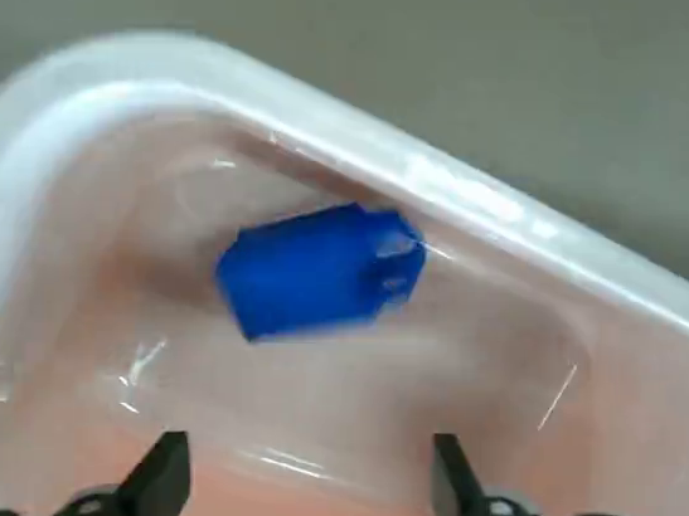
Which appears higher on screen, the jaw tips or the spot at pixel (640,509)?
the jaw tips
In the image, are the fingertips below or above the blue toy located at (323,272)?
below
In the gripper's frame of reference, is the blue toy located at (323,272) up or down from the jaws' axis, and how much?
up: 4.7cm
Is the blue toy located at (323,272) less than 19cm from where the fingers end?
yes
